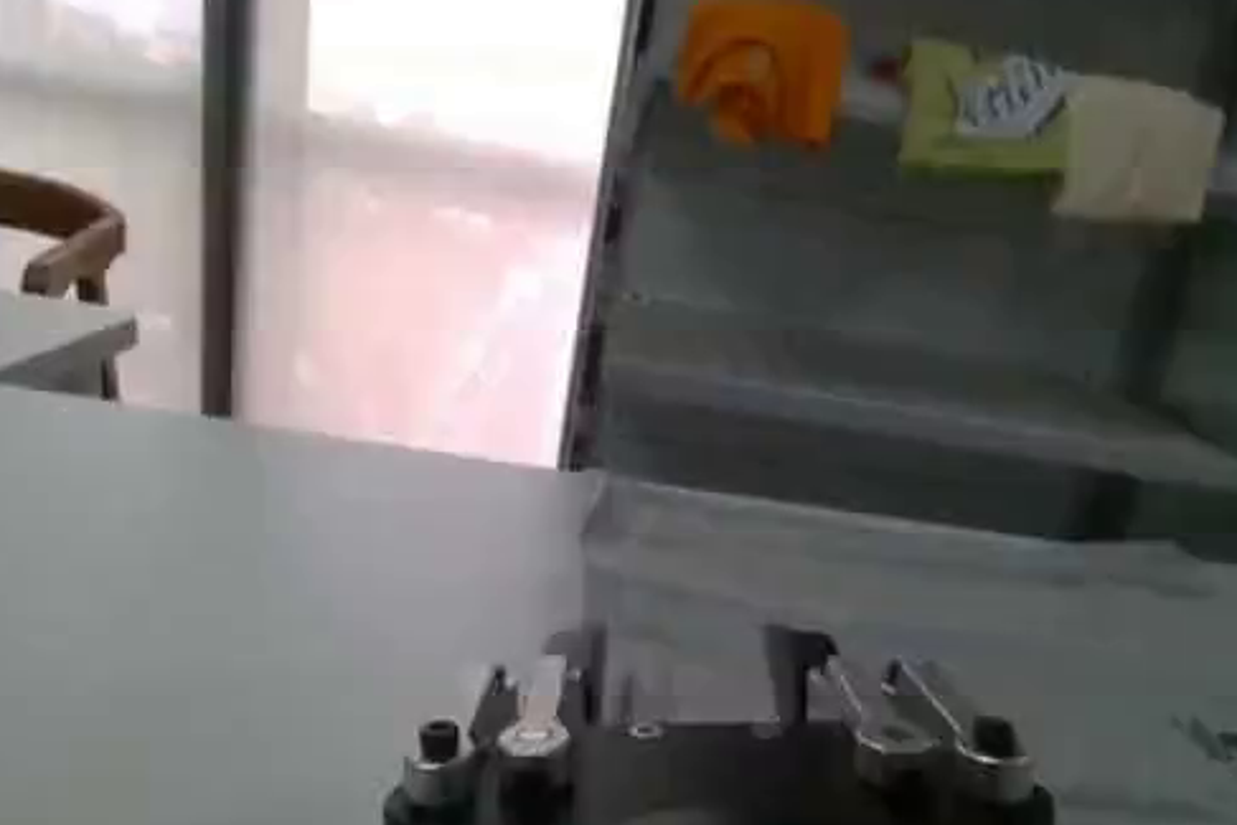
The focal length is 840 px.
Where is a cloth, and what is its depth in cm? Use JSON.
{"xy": [765, 46], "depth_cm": 90.8}
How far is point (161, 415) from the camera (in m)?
0.47
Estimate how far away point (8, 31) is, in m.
1.46
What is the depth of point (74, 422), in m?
0.44
